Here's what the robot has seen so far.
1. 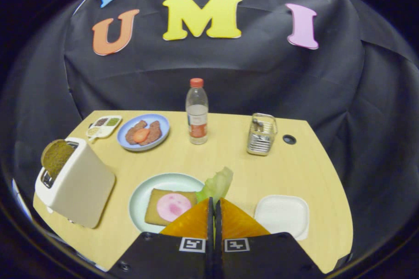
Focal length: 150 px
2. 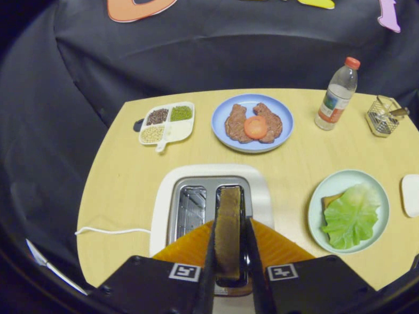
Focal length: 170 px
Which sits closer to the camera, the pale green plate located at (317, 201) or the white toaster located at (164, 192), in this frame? The white toaster
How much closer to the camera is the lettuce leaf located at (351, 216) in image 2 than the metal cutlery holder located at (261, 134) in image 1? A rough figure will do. 0.16 m
